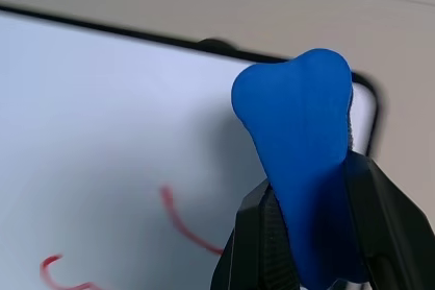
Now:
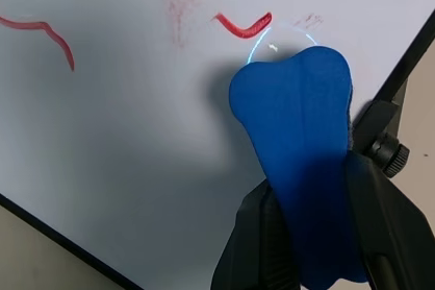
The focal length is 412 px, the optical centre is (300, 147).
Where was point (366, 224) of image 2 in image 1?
on the gripper
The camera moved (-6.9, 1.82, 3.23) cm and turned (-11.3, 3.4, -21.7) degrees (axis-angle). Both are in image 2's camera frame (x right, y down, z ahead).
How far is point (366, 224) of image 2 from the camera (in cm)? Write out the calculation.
Match in image 1: it moves with the camera, so can't triangulate
Depth by eye ≈ 9.1 cm
